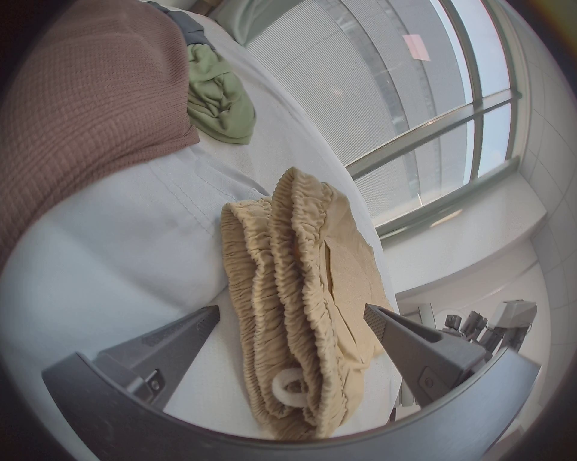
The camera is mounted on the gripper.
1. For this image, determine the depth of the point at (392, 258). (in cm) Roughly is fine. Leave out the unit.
180
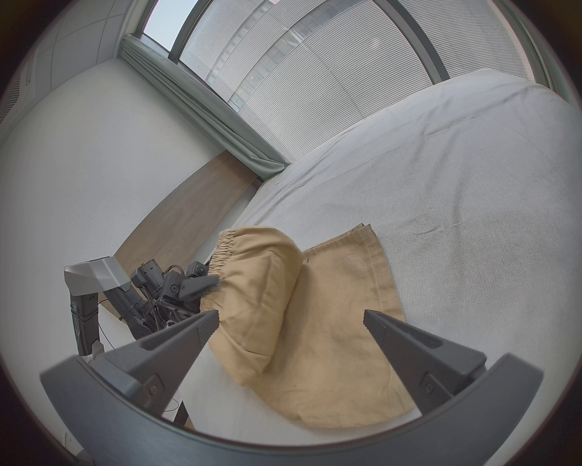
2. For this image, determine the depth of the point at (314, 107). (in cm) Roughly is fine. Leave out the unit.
95
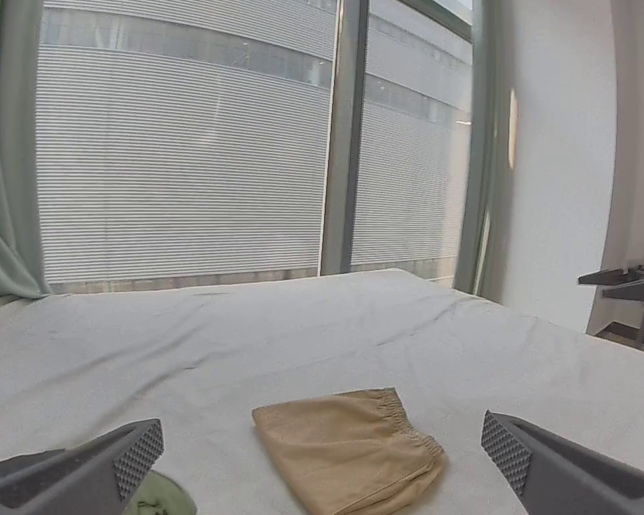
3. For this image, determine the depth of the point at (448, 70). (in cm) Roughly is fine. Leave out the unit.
198
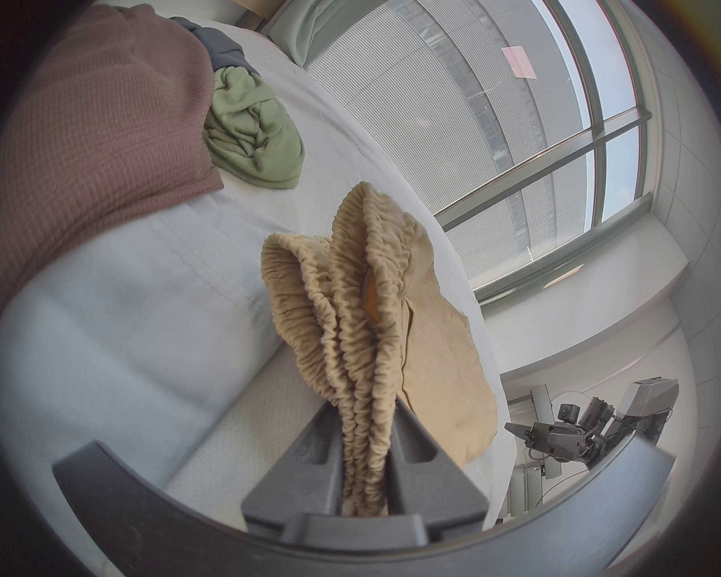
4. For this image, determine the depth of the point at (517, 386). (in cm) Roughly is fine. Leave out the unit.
173
